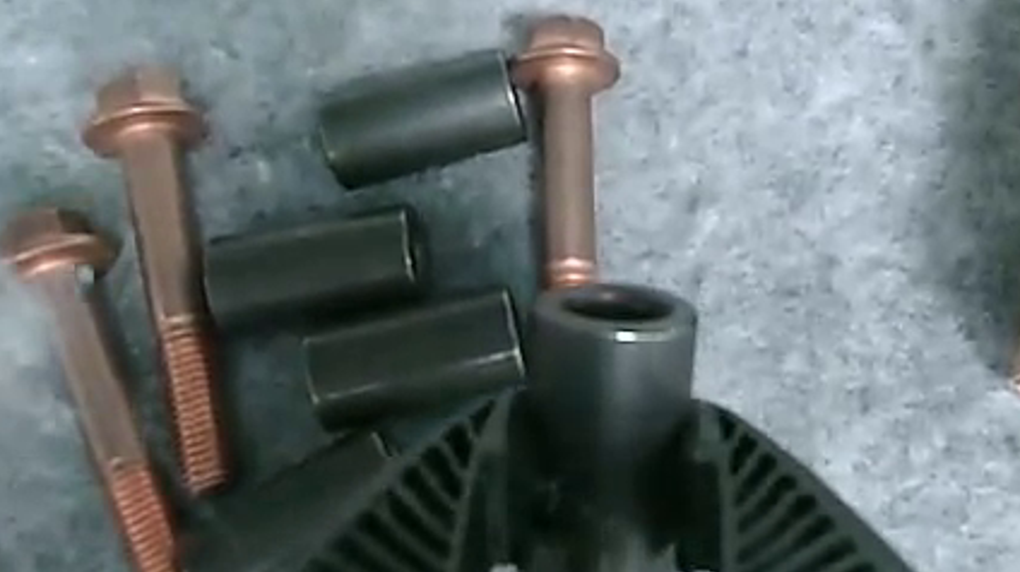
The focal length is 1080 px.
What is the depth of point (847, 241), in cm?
19.0
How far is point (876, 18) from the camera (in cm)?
20.6
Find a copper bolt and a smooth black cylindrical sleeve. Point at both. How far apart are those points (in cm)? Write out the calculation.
Copper bolt: pixel (51, 248), depth ≈ 17.8 cm
Smooth black cylindrical sleeve: pixel (395, 123), depth ≈ 18.6 cm
Difference across the image ≈ 5.8 cm
Depth difference = 18.6 − 17.8 = 0.8 cm
Total distance = √(difference across the image² + depth difference²) = √(5.8² + 0.8²) = 5.9 cm
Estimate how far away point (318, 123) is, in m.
0.198
